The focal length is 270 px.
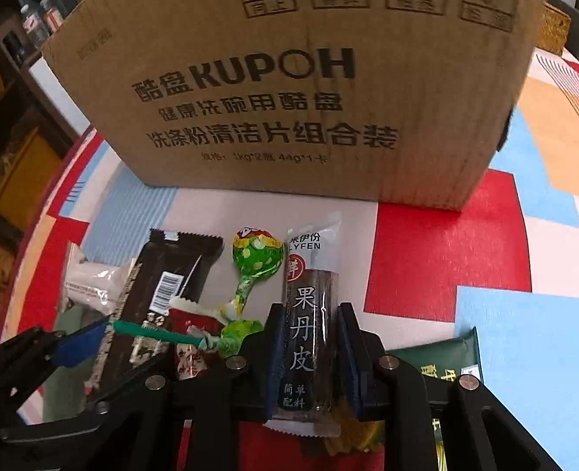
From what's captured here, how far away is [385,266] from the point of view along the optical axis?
5.11 inches

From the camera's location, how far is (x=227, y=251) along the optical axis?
15.6 cm

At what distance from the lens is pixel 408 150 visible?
101mm

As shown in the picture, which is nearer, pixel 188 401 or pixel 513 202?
pixel 188 401

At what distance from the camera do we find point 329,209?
152mm

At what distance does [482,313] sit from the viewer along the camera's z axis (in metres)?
0.105

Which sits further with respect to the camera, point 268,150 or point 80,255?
point 80,255

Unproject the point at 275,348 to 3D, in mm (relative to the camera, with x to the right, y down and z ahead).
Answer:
(-5, 39, 87)

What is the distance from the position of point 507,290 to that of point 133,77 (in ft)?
0.698

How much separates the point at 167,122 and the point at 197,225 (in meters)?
0.072

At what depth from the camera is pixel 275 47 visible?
0.074 m

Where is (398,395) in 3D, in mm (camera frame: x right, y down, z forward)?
(29, 44, 61)

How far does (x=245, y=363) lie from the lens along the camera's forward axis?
7.8 cm

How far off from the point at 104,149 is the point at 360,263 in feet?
1.079

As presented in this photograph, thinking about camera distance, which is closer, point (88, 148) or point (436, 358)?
point (436, 358)

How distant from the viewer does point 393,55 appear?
65 millimetres

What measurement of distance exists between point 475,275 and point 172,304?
0.518 feet
